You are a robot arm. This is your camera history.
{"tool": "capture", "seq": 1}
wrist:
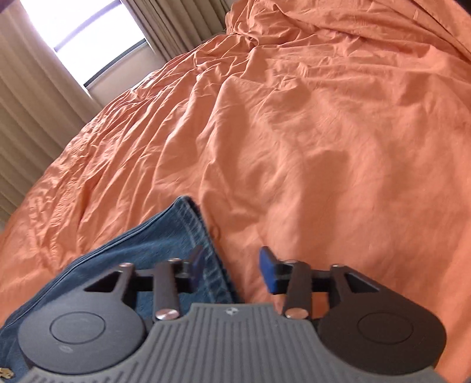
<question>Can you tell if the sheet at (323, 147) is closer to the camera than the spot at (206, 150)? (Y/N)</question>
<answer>Y</answer>
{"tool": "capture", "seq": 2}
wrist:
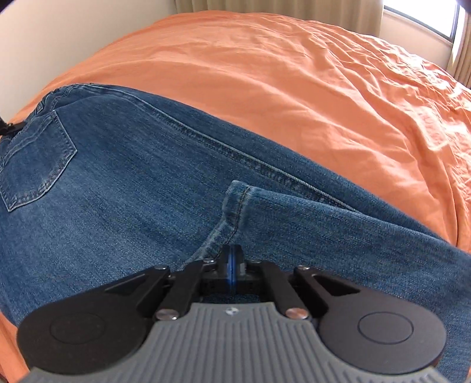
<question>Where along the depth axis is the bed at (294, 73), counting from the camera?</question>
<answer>0.268 metres</answer>
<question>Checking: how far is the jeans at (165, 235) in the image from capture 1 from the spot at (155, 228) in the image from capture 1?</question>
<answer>0.020 metres</answer>
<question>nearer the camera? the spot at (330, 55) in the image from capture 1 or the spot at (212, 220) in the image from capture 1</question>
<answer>the spot at (212, 220) in the image from capture 1</answer>
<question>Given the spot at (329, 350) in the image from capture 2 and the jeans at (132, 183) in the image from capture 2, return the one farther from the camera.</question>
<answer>the jeans at (132, 183) in the image from capture 2</answer>
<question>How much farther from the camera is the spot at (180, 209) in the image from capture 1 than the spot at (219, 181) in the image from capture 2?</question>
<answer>0.058 metres</answer>
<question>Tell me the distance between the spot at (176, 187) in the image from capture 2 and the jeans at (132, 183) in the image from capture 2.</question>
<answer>0.044 metres</answer>
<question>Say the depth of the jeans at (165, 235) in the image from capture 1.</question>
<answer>0.225 metres</answer>
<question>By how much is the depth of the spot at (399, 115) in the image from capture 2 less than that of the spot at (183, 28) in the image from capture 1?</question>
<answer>0.989 metres</answer>
